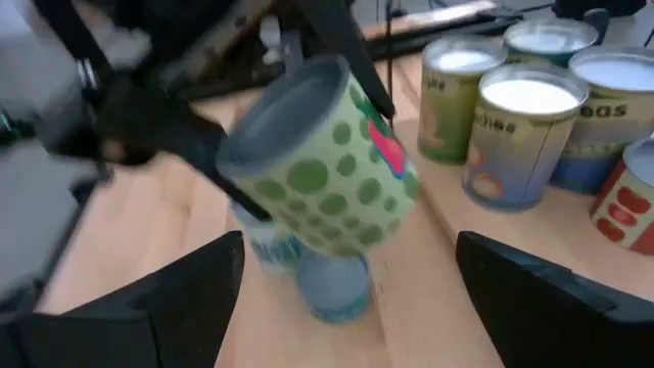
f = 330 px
To center the green-dotted can @ (x=327, y=168) on the gripper's axis, what sideways and vertical motion is required? Round it. Left 1 centimeter and up 2 centimeters
